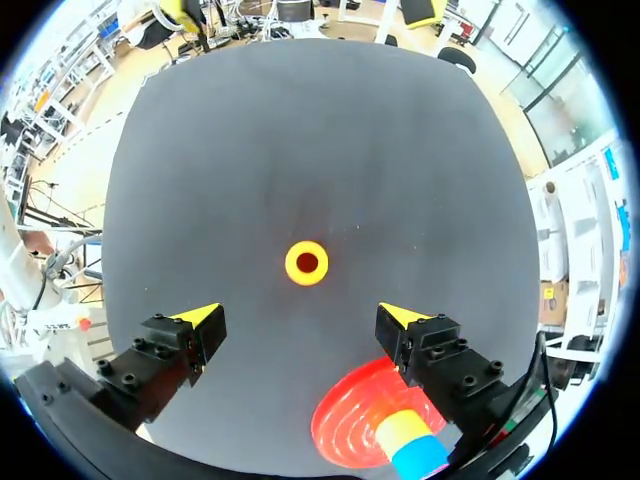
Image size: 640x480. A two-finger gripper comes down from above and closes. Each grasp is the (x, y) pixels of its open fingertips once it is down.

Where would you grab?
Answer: [[285, 239], [326, 288]]

